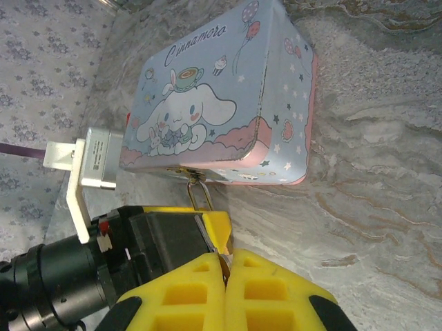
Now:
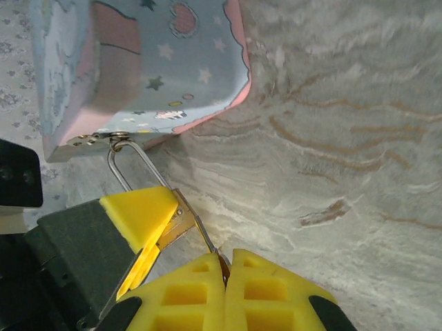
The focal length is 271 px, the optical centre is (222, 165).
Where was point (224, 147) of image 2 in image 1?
[273, 201]
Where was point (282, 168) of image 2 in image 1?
[316, 226]
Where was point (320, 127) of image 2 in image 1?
[350, 209]
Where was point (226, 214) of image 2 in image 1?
[261, 247]
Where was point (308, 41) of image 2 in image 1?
[354, 159]
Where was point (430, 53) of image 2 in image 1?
[419, 191]
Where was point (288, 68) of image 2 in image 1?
[337, 168]
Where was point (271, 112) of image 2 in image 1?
[318, 190]
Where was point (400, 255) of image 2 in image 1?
[383, 294]
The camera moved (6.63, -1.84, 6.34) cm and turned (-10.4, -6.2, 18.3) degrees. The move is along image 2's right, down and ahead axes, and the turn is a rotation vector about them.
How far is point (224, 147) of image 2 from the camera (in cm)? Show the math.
Match in image 1: (273, 201)
Lens distortion: small
Without the rotation = (273, 201) rotated by (10.4, 6.2, -18.3) degrees = (305, 130)
Shift in x = 305 - 224 = 81 px
Pixels from centre = 305 - 222 = 83 px
Depth = (focal length · move right - pixels from centre · move ahead) / shift = (271 · 6.63 - 83 · 6.34) / 81 = (1796.73 - 526.22) / 81 = 1270.51 / 81 = 15.7 cm
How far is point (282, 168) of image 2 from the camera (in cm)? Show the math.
Match in image 1: (316, 226)
Lens distortion: small
Without the rotation = (316, 226) rotated by (10.4, 6.2, -18.3) degrees = (356, 140)
Shift in x = 356 - 282 = 74 px
Pixels from centre = 356 - 222 = 134 px
Depth = (focal length · move right - pixels from centre · move ahead) / shift = (271 · 6.63 - 134 · 6.34) / 74 = (1796.73 - 849.56) / 74 = 947.17 / 74 = 12.8 cm
